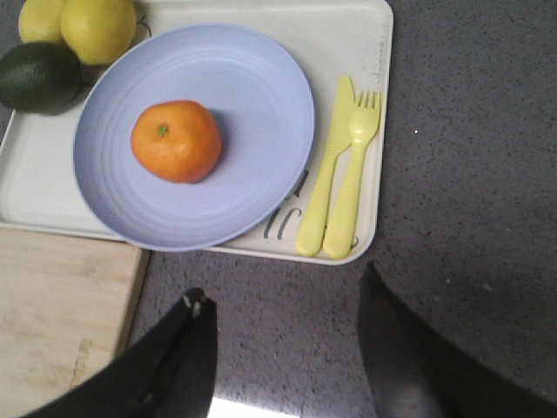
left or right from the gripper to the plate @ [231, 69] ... left
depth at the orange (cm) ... 33.7
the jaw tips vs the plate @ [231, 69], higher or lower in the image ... lower
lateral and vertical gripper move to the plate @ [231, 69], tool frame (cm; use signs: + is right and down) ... (-4.9, -4.2)
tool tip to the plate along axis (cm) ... 33.8
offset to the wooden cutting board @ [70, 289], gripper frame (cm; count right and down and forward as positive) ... (-18.0, 13.2, 22.0)
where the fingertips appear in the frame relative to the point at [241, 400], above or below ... above
